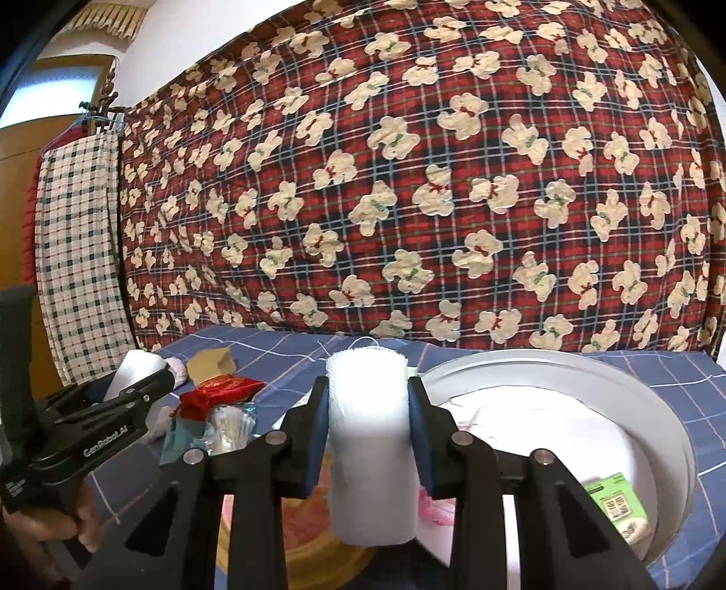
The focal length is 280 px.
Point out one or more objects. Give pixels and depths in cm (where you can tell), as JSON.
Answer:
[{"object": "red pouch", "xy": [218, 390], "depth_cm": 27.7}, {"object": "cotton swab bag", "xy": [231, 426], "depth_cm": 24.1}, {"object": "green tissue pack", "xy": [617, 503]}, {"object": "round metal tin", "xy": [635, 385]}, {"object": "white gauze roll", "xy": [370, 440], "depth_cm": 9.3}]

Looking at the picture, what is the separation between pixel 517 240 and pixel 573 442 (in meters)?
0.282

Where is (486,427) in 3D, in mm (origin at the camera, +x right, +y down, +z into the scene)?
(95, 91, 194)

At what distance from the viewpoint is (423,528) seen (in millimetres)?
148

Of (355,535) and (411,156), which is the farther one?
(411,156)

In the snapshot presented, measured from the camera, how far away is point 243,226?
19.10 inches

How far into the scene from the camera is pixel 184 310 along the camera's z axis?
0.701m

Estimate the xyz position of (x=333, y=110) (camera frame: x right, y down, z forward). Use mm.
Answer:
(-55, -334, 369)

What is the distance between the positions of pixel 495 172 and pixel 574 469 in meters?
0.376

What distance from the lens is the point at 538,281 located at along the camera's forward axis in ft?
1.206

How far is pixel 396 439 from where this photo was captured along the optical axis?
9.5 cm

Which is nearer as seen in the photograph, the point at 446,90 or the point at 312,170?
the point at 446,90

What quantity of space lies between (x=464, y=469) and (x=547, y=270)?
1.310 ft

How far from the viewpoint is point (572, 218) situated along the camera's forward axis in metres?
0.316

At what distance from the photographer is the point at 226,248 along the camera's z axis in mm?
524

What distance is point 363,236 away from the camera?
1.388ft

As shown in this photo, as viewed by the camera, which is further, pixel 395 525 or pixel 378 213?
pixel 378 213

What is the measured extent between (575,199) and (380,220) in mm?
309
